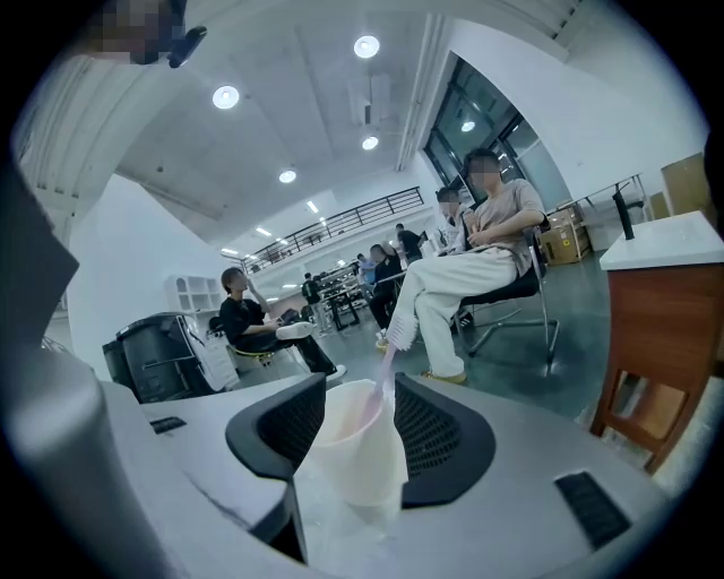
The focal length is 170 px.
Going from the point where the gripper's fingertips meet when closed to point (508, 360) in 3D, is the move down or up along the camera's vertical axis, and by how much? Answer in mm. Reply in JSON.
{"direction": "down", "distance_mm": 344}

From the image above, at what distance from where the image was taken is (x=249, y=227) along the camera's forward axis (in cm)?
567.1

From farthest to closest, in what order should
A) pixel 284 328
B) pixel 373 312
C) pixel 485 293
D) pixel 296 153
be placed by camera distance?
pixel 296 153, pixel 373 312, pixel 284 328, pixel 485 293

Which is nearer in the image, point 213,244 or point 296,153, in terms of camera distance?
point 296,153

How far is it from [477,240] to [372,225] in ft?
16.922

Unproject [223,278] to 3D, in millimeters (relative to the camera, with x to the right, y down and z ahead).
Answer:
(-1228, -78, 1258)

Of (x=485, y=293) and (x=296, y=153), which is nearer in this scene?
(x=485, y=293)

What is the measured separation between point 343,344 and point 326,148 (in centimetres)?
580.6

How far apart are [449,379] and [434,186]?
5.726 m

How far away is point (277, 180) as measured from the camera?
5.015 m

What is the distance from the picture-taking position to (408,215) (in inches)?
216.13

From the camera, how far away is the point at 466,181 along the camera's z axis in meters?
3.768

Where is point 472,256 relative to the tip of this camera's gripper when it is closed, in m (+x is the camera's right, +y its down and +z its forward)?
(0.491, -0.193, 0.568)

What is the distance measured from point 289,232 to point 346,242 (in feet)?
7.619

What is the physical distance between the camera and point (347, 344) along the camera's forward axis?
2317 mm

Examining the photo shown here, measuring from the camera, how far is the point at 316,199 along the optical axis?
5727mm

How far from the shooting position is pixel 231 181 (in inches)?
164.69

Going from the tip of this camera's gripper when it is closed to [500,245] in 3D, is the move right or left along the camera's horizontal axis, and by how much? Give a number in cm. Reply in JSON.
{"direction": "right", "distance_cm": 61.9}

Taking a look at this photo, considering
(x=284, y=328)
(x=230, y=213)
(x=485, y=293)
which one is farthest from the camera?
(x=230, y=213)

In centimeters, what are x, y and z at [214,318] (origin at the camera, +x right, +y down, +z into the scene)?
(-252.2, 52.2, 233.8)

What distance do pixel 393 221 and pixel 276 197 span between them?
431.8 centimetres

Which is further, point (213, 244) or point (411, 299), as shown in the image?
point (213, 244)

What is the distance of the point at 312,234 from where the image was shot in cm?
600.8

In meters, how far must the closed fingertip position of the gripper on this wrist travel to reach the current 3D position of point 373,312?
1.822

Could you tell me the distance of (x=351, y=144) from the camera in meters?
4.627

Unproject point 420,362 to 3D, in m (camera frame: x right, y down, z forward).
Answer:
(0.410, 0.536, 1.130)

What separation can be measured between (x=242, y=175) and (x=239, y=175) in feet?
0.361
